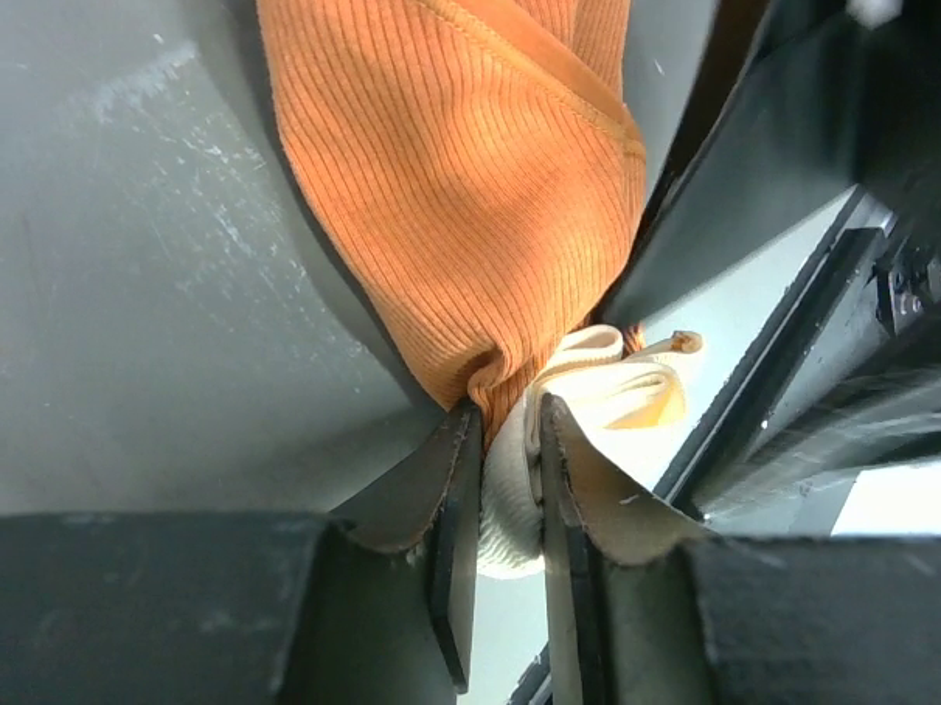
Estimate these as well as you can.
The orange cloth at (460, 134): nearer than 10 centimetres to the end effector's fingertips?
yes

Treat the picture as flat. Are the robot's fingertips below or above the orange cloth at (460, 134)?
below

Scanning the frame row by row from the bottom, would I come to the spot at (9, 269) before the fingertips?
no

